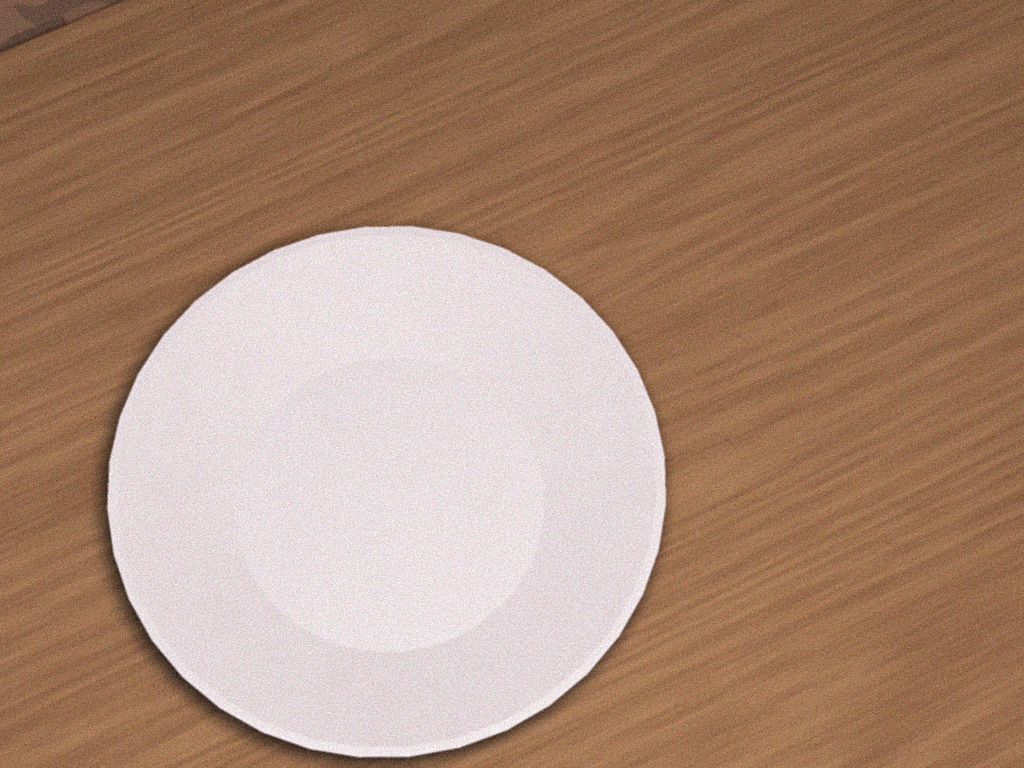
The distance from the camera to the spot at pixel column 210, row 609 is 88.6 cm.
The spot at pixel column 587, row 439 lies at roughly 90.5 cm from the camera.
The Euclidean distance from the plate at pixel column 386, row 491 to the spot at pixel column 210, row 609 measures 6.9 cm.
